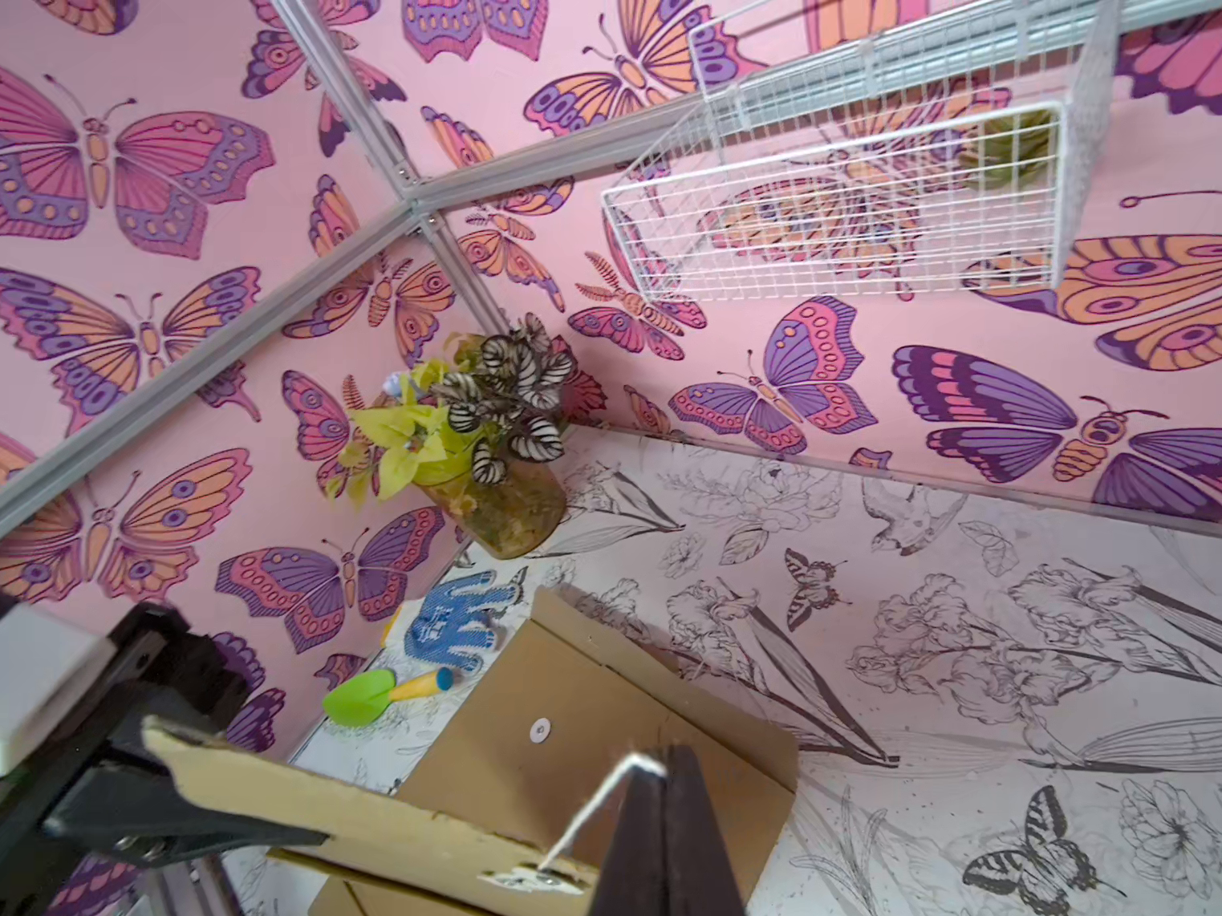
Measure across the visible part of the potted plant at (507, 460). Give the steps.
True span ≈ 27.5 cm
Edges: (419, 365), (561, 519)
Span in the image = √((561 - 419)² + (519 - 365)²) = 209 px
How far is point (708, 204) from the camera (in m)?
0.545
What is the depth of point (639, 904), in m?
0.063
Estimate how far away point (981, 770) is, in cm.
41.8
